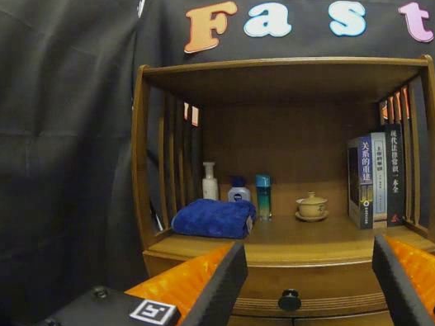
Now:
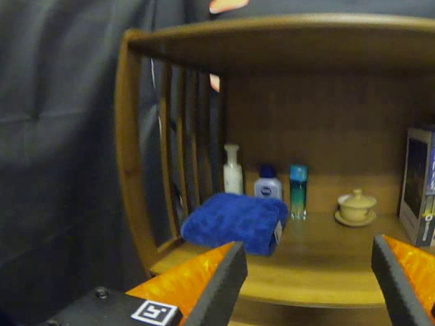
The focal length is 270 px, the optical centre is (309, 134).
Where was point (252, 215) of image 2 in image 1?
[228, 210]
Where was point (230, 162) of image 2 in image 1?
[208, 175]
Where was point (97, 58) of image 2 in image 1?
[88, 88]
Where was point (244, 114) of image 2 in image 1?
[218, 136]
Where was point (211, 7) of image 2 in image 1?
[186, 48]
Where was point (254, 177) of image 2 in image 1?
[227, 188]
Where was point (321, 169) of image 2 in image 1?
[281, 178]
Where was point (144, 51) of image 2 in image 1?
[150, 82]
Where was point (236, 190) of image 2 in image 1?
[213, 197]
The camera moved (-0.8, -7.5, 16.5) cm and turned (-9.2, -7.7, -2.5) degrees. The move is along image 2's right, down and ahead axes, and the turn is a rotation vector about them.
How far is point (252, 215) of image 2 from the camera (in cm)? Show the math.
Same point in image 1: (228, 210)
Lens distortion: too large to triangulate
Depth by eye ~ 47.9 cm
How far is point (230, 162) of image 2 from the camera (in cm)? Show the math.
Same point in image 1: (208, 175)
Lens distortion: too large to triangulate
Depth by eye ~ 61.1 cm
